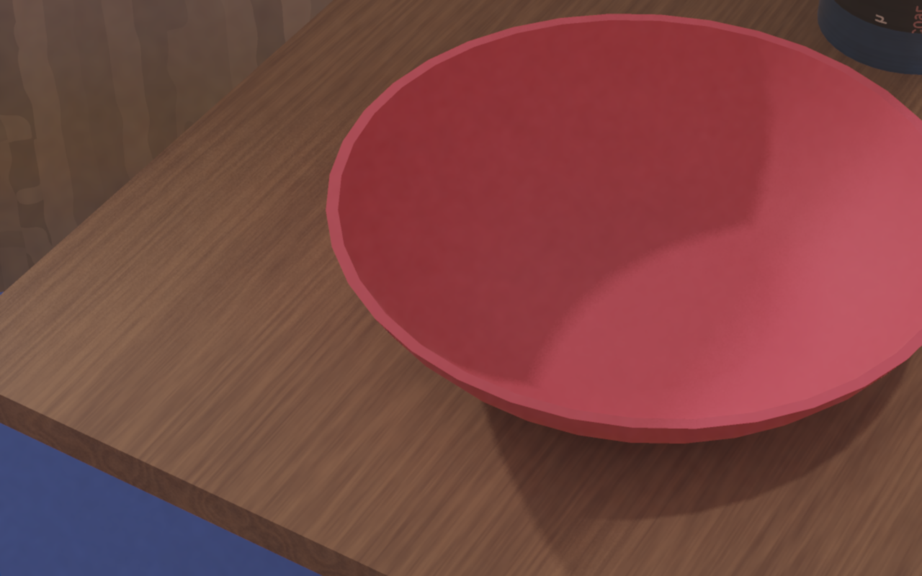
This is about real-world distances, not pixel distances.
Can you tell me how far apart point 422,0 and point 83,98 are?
0.486 metres

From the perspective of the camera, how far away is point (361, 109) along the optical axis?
1.993ft

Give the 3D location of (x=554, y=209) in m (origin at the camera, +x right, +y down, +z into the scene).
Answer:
(0.026, -0.021, 0.567)

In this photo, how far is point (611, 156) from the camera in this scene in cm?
57.6

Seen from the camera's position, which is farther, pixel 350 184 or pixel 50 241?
pixel 50 241

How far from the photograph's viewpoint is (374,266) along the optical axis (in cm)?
51.7

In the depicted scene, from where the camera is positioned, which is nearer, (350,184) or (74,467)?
(350,184)

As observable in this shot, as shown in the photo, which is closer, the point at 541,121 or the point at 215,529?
the point at 541,121

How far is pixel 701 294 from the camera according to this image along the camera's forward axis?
1.777ft

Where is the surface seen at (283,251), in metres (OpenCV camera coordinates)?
(-0.048, -0.010, 0.560)

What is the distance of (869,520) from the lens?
1.604ft

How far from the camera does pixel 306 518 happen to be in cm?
48.9

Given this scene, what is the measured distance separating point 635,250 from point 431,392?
0.242 ft

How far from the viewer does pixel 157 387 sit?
20.53 inches

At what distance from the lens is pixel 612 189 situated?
573 millimetres

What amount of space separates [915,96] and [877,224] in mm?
86

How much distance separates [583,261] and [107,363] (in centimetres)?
12.8

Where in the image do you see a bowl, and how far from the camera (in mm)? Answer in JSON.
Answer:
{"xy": [638, 225], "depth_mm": 562}
